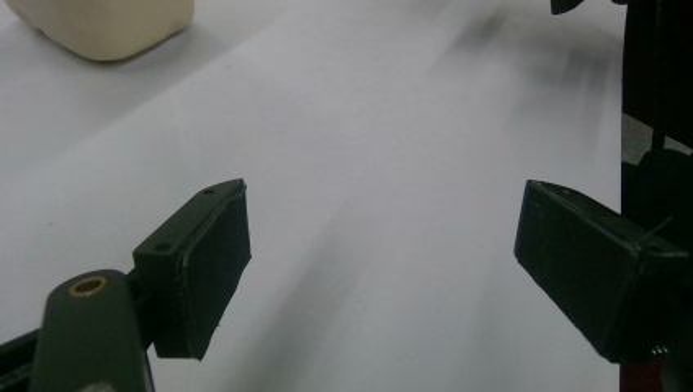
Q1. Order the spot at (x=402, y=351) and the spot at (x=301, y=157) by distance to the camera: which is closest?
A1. The spot at (x=402, y=351)

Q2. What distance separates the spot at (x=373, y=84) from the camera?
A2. Approximately 245 mm

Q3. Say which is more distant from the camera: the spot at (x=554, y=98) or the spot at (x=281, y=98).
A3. The spot at (x=554, y=98)

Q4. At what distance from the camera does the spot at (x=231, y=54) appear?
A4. Approximately 233 mm

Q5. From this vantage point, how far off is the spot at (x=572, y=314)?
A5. Approximately 81 mm

